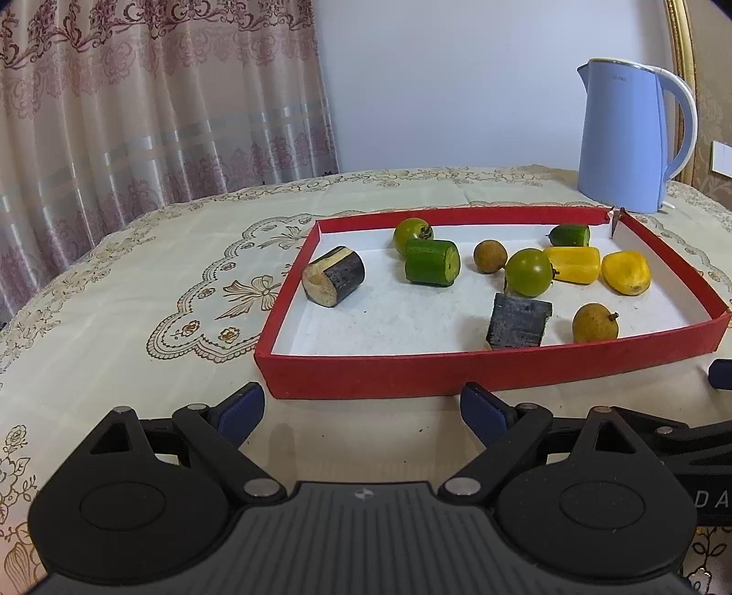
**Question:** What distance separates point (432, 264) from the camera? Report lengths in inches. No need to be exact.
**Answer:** 9 inches

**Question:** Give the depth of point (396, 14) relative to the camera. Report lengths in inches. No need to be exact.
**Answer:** 35 inches

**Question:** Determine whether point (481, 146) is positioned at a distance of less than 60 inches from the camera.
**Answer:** Yep

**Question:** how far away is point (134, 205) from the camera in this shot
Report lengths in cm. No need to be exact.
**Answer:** 75 centimetres

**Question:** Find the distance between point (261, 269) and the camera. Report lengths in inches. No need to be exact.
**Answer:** 13 inches

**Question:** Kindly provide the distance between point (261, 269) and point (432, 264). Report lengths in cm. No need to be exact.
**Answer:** 17 centimetres

